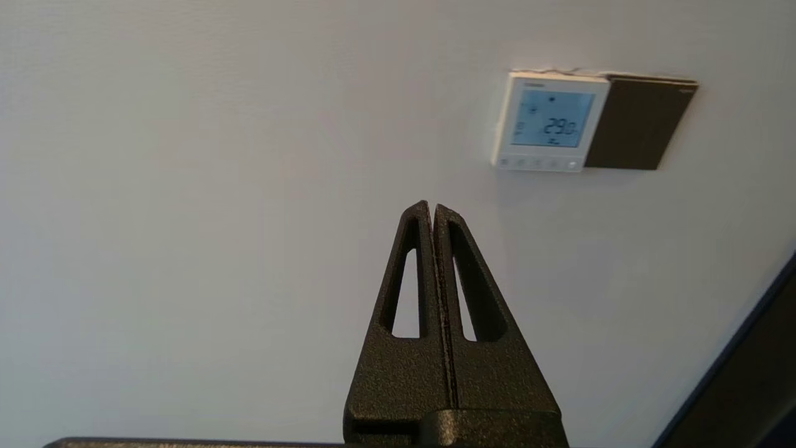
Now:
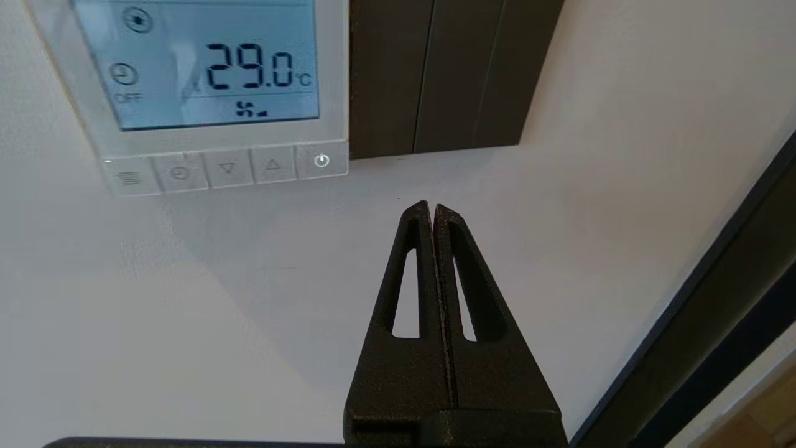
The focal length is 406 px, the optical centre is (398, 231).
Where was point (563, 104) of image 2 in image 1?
[687, 151]
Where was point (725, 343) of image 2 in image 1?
out of view
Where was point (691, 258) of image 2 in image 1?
[779, 266]
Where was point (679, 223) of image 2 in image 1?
[766, 235]
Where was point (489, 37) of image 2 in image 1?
[654, 120]
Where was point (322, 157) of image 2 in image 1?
[573, 163]
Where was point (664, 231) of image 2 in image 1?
[754, 239]
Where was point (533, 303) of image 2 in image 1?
[655, 273]
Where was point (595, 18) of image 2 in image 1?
[708, 112]
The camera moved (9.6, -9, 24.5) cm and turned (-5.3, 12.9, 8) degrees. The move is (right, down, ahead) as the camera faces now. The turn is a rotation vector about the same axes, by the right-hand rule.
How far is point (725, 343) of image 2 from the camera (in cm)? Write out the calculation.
Match in image 1: out of view, so can't triangulate
Depth by eye ≈ 47.7 cm
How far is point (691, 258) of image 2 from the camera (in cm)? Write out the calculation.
Match in image 1: (779, 266)
Lens distortion: small
Corrected for the turn = (779, 266) rotated by (5.3, -12.9, -8) degrees = (634, 186)
Disparity in y = 186 - 258 = -72 px
Pixels from centre = 186 - 231 = -45 px
Depth = (focal length · move down - pixels from centre · move ahead) / disparity = (406 · (-9) - (-45) · 24.5) / (-72) = (-3654 - (-1102.5)) / (-72) = -2551.5 / (-72) = 35.4 cm
